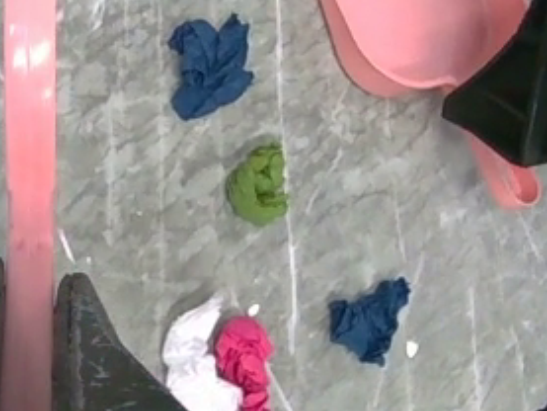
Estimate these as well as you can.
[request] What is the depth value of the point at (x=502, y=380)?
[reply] 0.553 metres
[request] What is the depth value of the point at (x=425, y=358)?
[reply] 0.522 metres
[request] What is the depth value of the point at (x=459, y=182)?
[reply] 0.553 metres
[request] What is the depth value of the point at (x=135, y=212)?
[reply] 0.428 metres
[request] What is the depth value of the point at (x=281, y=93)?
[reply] 0.488 metres
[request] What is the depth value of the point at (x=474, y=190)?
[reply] 0.559 metres
